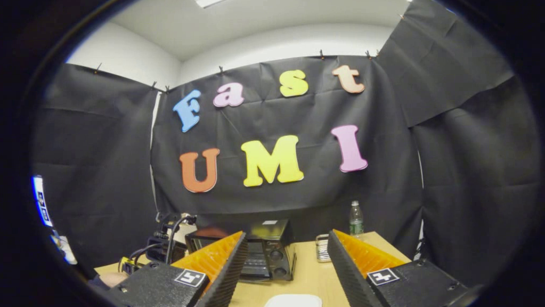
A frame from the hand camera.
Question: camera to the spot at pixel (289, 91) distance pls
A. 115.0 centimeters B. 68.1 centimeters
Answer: A

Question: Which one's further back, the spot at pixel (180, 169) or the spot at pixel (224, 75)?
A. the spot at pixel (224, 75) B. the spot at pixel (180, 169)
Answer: A

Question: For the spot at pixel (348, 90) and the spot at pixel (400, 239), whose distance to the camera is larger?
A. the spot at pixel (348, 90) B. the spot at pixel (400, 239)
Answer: A

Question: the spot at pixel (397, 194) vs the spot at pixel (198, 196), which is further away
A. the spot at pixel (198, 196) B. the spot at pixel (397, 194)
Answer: A

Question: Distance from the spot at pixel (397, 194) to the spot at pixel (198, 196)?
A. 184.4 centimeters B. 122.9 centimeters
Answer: B

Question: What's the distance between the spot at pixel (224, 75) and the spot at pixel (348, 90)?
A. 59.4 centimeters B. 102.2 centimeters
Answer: B

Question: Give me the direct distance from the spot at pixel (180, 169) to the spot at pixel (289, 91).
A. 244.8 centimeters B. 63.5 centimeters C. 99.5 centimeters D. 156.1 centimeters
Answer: C

